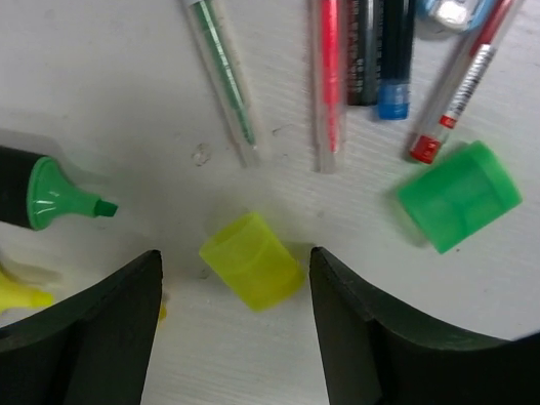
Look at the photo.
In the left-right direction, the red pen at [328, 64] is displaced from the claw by 2.9 centimeters right.
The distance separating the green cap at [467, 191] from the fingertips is 8.1 centimeters.
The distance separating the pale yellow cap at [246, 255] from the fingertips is 0.8 centimeters.
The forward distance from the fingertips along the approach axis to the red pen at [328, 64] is 3.0 centimeters.
